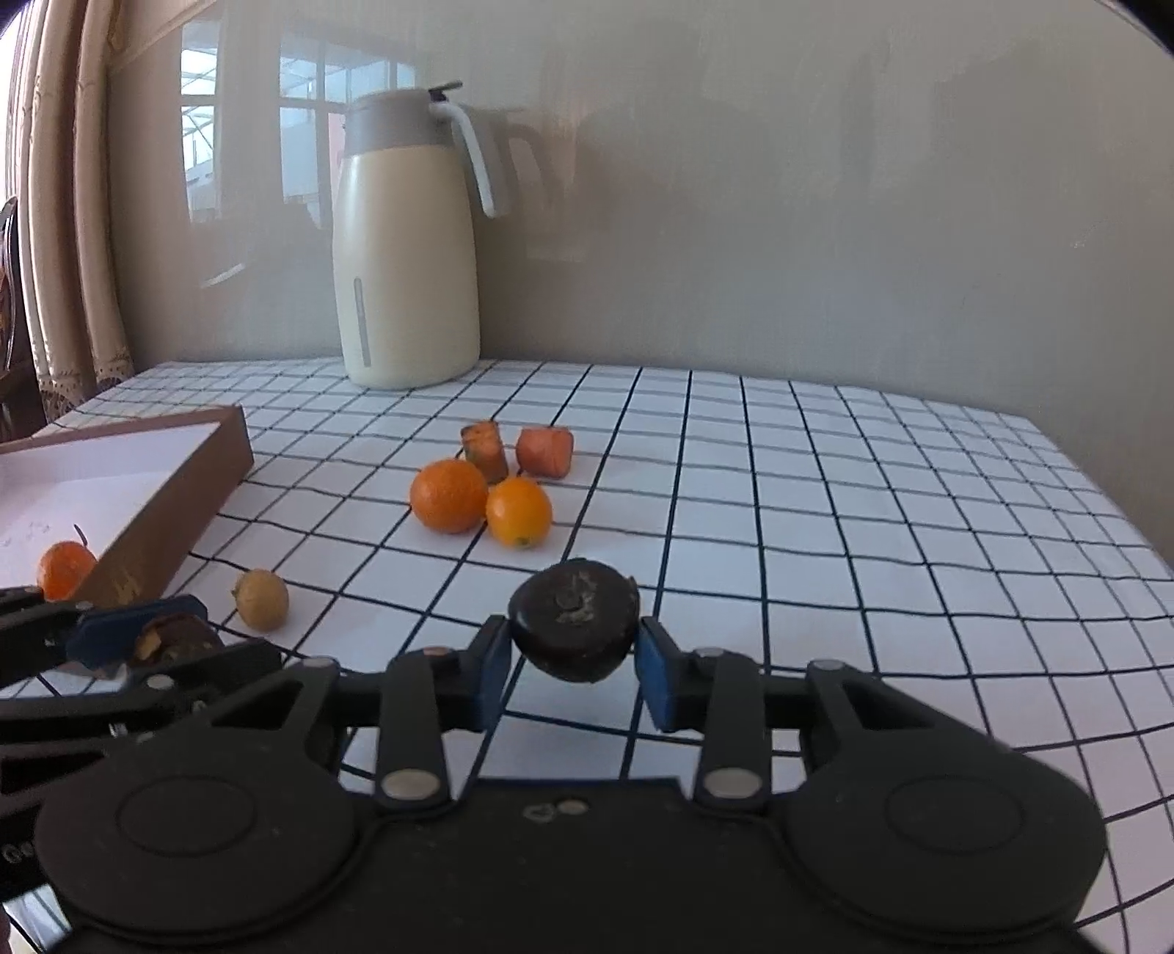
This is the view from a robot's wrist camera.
What's the minimum gripper opening that fits around the orange at pixel (450, 492)? Reply in plain English. The physical width of the orange at pixel (450, 492) comes out to 1.6 in.
Given the orange at pixel (450, 492) and the cream thermos jug, return the one closer to the camera. Reply in plain English. For the orange at pixel (450, 492) versus the cream thermos jug, closer to the camera is the orange.
